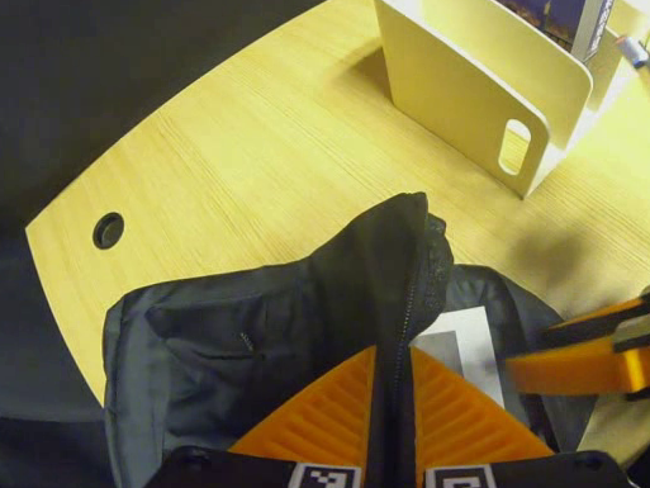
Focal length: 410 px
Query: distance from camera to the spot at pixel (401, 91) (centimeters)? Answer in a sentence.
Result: Measured from the camera, the spot at pixel (401, 91) is 43.8cm away.
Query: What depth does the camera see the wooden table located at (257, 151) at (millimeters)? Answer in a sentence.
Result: Relative to the camera, the wooden table located at (257, 151) sits at a depth of 495mm.
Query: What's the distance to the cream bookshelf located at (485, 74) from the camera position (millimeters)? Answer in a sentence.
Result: In camera coordinates, the cream bookshelf located at (485, 74) has a depth of 282mm.
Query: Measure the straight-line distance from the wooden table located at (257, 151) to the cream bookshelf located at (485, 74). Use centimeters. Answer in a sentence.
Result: Measured point to point, the wooden table located at (257, 151) and the cream bookshelf located at (485, 74) are 30.4cm apart.
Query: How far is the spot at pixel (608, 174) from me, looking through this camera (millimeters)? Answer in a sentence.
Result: Relative to the camera, the spot at pixel (608, 174) sits at a depth of 377mm.
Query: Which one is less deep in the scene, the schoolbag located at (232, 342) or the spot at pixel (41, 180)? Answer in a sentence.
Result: The nearer to the camera, of the schoolbag located at (232, 342) and the spot at pixel (41, 180), is the schoolbag located at (232, 342).
